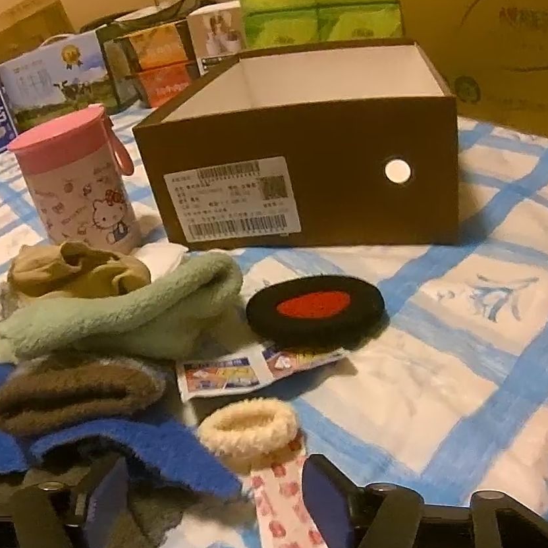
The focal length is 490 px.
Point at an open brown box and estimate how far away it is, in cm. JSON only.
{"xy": [321, 155], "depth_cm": 33.2}
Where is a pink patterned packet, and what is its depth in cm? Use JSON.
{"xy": [291, 537], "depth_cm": 20.6}
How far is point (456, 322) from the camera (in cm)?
28.6
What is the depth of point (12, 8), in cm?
134.9
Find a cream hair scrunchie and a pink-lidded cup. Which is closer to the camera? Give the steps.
Cream hair scrunchie: pixel (251, 425), depth ≈ 25.6 cm
Pink-lidded cup: pixel (77, 188), depth ≈ 39.2 cm
Depths: 25.6 < 39.2
Answer: cream hair scrunchie
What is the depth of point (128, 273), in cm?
31.8
